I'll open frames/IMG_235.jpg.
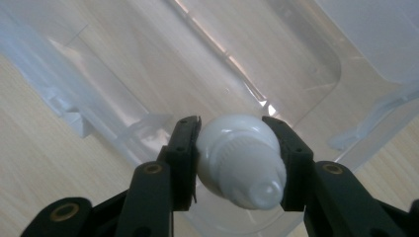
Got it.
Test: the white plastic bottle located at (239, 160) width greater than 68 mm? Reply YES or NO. NO.
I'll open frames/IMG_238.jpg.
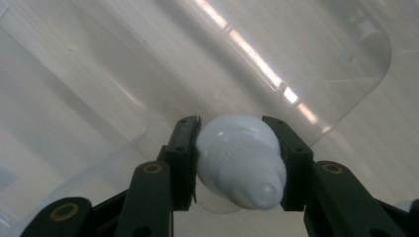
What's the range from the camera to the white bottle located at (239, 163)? Around 65 mm.
